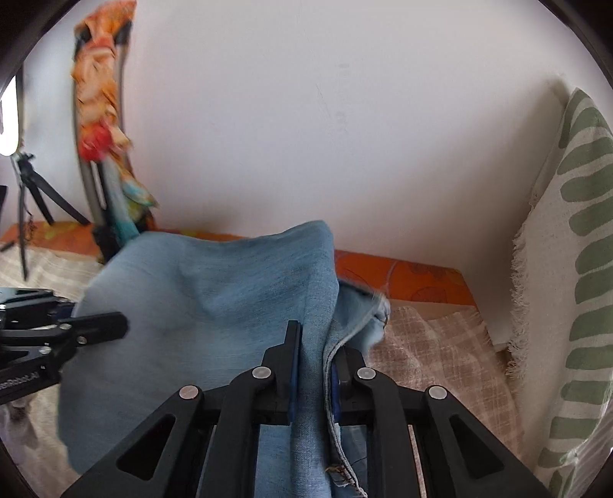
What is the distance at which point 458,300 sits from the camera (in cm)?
30.4

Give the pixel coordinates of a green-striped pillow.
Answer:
(575, 268)

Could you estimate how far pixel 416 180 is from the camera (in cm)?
25.7

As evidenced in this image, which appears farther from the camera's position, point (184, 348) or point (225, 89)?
point (225, 89)

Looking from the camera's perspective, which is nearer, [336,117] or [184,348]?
[184,348]

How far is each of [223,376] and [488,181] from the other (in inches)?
14.71

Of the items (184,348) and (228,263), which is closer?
(184,348)

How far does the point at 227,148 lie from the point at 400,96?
20.0 cm

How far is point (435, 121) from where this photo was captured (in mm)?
201

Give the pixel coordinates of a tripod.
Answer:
(26, 171)

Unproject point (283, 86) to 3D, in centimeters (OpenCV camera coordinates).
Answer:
(-2.5, -18.0, 18.7)

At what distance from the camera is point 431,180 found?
254mm

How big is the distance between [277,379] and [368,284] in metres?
0.243

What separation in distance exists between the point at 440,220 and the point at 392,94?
18.7 cm

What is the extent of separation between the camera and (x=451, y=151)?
0.224m

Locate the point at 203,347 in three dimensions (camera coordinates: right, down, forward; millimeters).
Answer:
(-72, 56, 145)

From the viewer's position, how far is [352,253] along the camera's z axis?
342 millimetres

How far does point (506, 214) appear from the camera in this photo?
27.4 cm

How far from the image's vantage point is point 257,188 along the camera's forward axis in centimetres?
27.2

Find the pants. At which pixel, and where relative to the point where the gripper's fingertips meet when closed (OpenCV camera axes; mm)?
[214,307], offset (-71, -6, 35)
